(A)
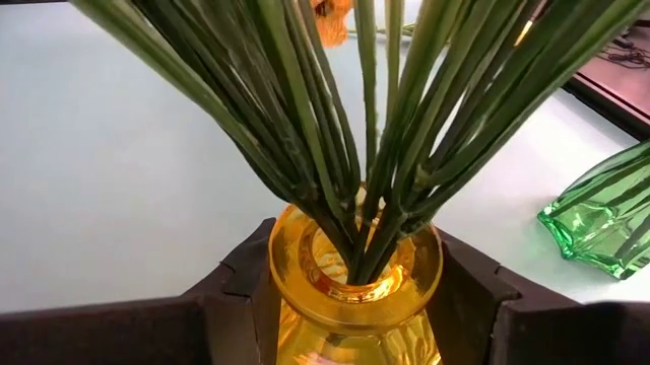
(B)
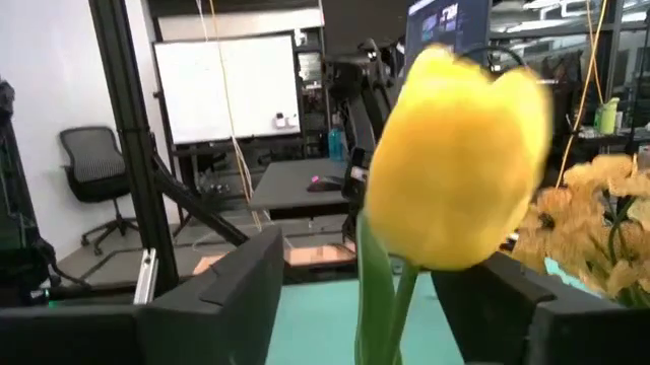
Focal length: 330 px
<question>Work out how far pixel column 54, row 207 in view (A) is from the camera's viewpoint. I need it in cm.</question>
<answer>about 17.9 cm</answer>
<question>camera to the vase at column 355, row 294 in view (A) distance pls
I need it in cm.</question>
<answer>about 8.4 cm</answer>
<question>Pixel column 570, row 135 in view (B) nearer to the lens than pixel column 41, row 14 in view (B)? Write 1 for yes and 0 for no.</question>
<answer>1</answer>
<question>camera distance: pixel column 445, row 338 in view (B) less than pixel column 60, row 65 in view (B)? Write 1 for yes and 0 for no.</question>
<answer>1</answer>
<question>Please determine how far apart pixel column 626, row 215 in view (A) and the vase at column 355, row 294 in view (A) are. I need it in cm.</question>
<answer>about 16.4 cm</answer>
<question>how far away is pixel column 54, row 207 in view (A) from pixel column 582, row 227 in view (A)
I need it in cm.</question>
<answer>about 28.8 cm</answer>
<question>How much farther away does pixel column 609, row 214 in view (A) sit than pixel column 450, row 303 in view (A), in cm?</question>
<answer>about 8.8 cm</answer>
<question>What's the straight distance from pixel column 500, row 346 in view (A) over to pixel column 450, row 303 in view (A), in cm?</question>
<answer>about 1.9 cm</answer>
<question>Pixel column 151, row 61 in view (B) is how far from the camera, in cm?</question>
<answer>about 300.9 cm</answer>
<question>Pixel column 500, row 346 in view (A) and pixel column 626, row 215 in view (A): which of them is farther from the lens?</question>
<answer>pixel column 626, row 215 in view (A)</answer>
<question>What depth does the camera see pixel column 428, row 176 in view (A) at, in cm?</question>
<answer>about 6.8 cm</answer>
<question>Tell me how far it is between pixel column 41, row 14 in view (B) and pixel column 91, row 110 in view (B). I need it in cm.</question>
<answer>about 86.8 cm</answer>
